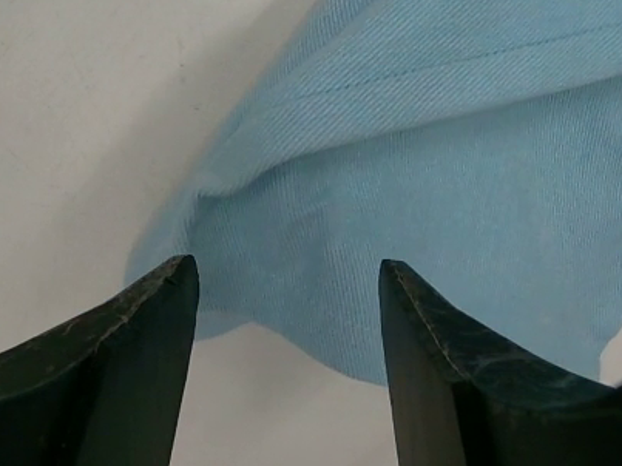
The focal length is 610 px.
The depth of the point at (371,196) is 23 cm.
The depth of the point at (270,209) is 22 cm.
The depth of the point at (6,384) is 7 cm.
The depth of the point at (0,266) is 25 cm.
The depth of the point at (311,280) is 24 cm.
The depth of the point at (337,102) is 19 cm.
